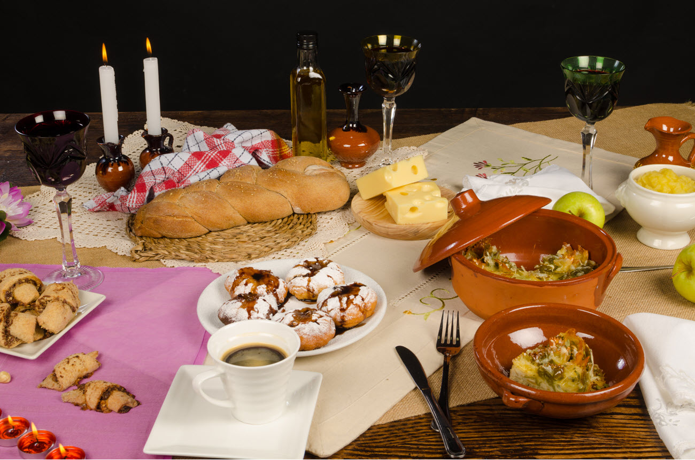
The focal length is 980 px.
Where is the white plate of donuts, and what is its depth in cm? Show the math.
Pixel: (298, 301)
Edge pixels: (201, 294), (385, 308)
Size in the image = √((385 - 201)² + (308 - 294)²) = 185 px
Actual size ≈ 19.3 cm
Depth = focal length · actual size / size in the image = 980 · 19.3 / 185 = 102.2 cm
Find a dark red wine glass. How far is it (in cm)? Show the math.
Pixel: (58, 173)
Edge pixels: (49, 110), (80, 288)
Size in the image = √((80 - 49)² + (288 - 110)²) = 181 px
Actual size ≈ 19.5 cm
Depth = focal length · actual size / size in the image = 980 · 19.5 / 181 = 105.6 cm
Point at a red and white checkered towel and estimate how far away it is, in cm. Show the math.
Pixel: (197, 164)
Edge pixels: (84, 205), (277, 135)
Size in the image = √((277 - 84)² + (205 - 135)²) = 205 px
Actual size ≈ 27.8 cm
Depth = focal length · actual size / size in the image = 980 · 27.8 / 205 = 132.9 cm
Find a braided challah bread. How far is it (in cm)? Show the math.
Pixel: (243, 198)
Edge pixels: (134, 221), (345, 179)
Size in the image = √((345 - 134)² + (221 - 179)²) = 215 px
Actual size ≈ 27.2 cm
Depth = focal length · actual size / size in the image = 980 · 27.2 / 215 = 124.0 cm
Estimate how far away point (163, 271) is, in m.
1.136
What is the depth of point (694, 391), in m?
0.906
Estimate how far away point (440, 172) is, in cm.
141.7
